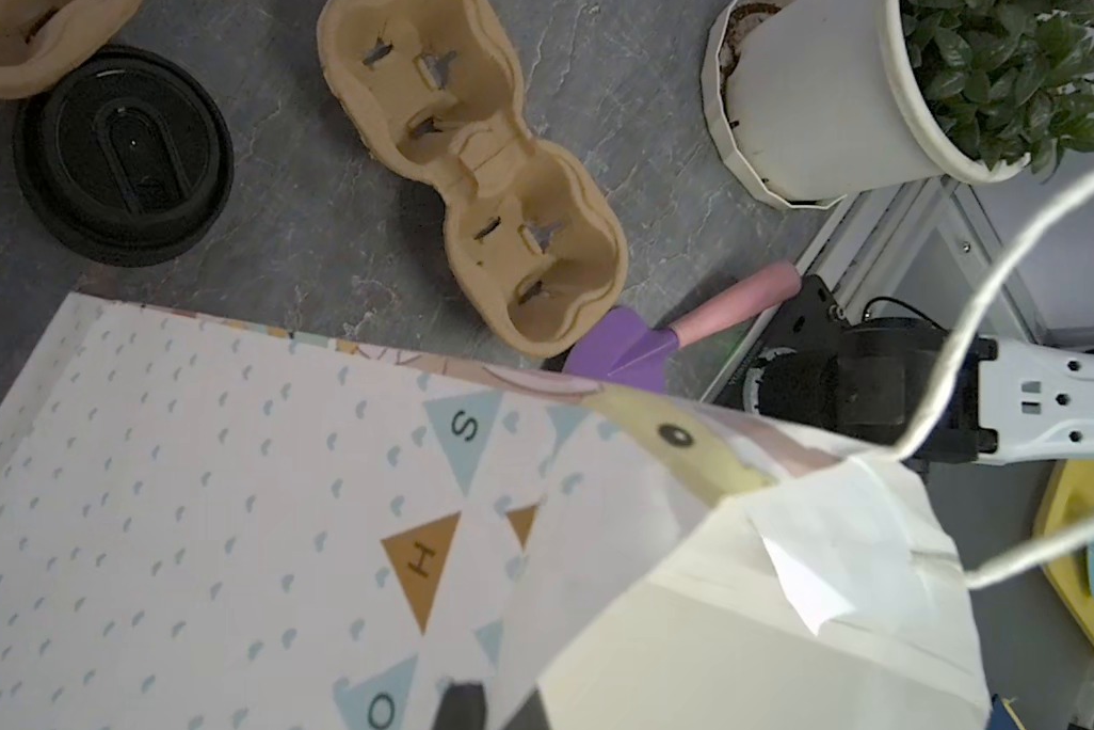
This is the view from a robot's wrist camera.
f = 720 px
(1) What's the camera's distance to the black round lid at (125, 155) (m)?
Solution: 0.311 metres.
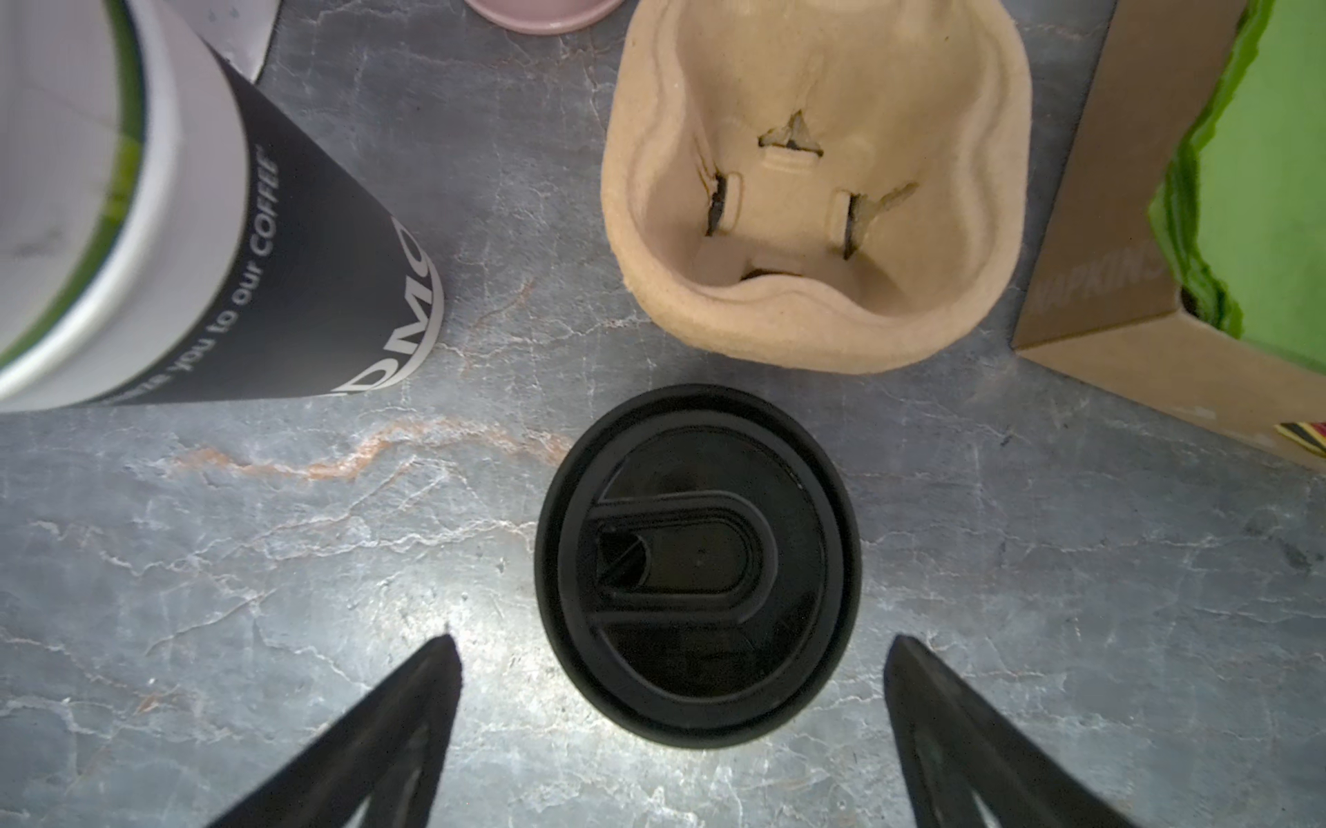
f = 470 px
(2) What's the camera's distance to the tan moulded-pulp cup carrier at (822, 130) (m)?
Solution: 0.155 metres.
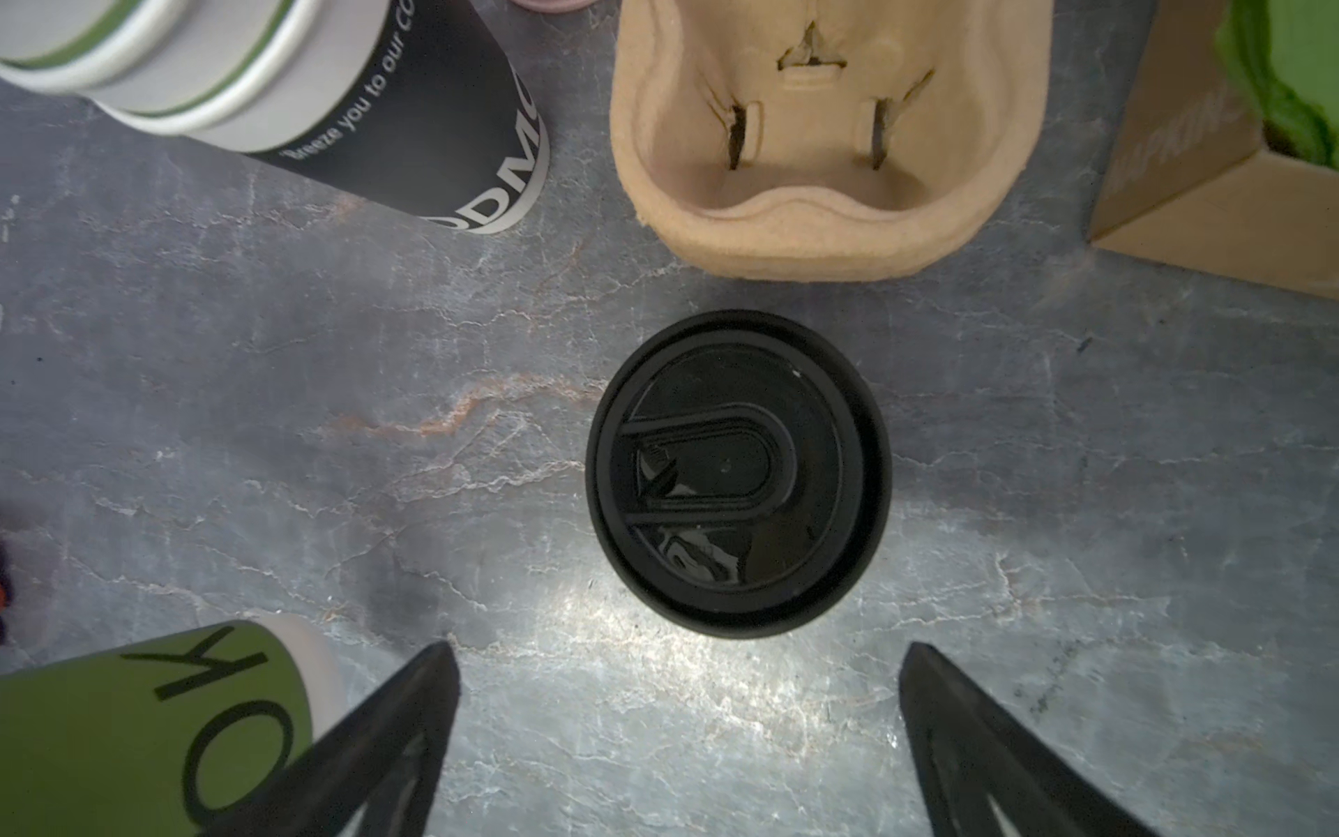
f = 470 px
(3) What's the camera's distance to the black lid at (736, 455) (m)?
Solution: 0.131 metres.
